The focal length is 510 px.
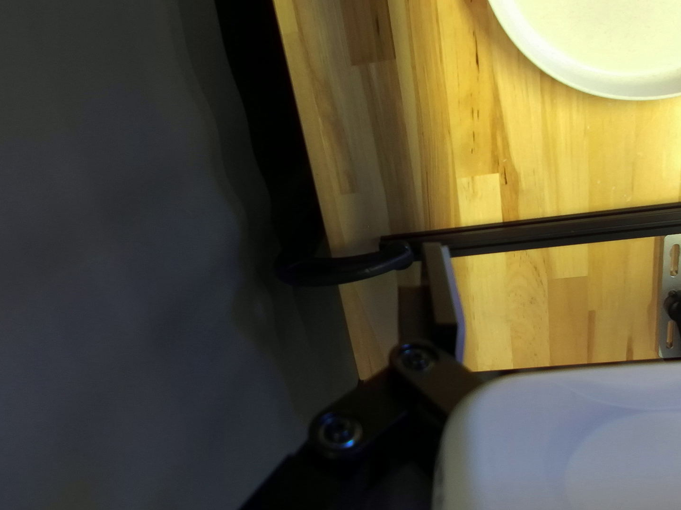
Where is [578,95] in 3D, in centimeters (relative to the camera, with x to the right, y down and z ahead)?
(17.8, -12.0, 36.5)

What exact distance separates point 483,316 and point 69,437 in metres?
0.329

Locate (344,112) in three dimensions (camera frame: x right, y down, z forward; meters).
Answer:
(0.004, -0.113, 0.401)

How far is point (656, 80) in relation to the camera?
345mm

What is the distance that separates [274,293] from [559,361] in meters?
0.302

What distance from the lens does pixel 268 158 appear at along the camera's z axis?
0.547m

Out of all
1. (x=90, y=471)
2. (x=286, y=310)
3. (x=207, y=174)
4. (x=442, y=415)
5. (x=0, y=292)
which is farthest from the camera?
(x=286, y=310)

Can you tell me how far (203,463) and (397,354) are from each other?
1.187 feet

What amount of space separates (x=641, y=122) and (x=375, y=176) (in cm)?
20.9

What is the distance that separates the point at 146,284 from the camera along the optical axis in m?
0.377

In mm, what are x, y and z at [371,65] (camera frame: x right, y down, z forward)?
(24, -144, 383)

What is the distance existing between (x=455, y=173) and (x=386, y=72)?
0.096 m

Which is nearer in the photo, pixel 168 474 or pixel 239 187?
pixel 168 474

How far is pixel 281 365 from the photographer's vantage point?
0.554 metres

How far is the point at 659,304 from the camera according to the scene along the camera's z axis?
1.369 feet

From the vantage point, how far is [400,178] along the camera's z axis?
1.360 feet

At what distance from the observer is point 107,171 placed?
13.98 inches

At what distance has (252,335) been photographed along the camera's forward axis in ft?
1.654

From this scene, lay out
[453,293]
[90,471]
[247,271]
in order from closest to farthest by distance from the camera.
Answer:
[453,293] → [90,471] → [247,271]

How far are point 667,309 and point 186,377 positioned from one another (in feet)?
1.344

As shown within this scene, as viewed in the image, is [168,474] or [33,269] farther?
[168,474]

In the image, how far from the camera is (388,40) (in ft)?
1.226

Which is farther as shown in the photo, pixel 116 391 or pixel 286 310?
pixel 286 310
